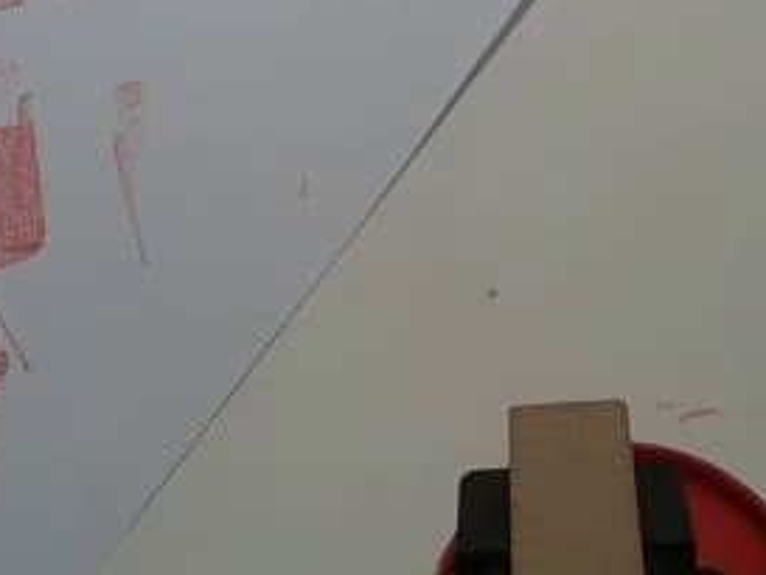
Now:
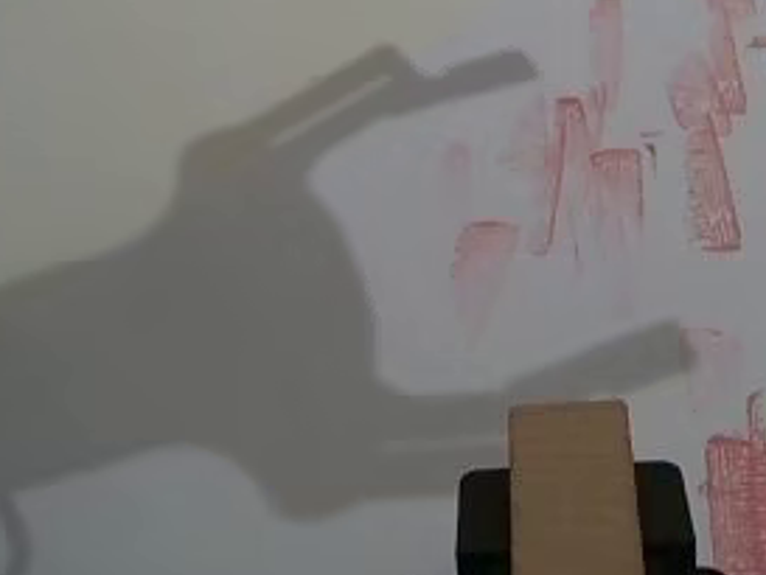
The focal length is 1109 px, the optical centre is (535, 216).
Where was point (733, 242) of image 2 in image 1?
[19, 0]
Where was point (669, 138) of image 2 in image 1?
out of view
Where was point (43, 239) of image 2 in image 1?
out of view
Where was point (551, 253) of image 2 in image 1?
out of view
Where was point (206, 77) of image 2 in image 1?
out of view
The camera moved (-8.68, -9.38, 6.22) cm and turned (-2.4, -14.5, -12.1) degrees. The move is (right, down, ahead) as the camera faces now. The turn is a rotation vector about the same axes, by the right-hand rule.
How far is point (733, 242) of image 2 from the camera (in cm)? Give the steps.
In image 1: (19, 0)
Lens distortion: small
Without the rotation = (19, 0) rotated by (2.4, 14.5, 12.1) degrees = (381, -100)
Parallax in x = 381 - 733 = -352 px
Pixels from centre = 381 - 535 = -154 px
Depth = (focal length × move right - pixels from centre × move ahead) / parallax = (1109 × (-8.68) - (-154) × 6.22) / (-352) = (-9626.12 - (-957.88)) / (-352) = -8668.24 / (-352) = 24.6 cm
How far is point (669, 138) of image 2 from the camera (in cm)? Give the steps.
In image 1: out of view, so can't triangulate
Depth by eye ≈ 26.1 cm
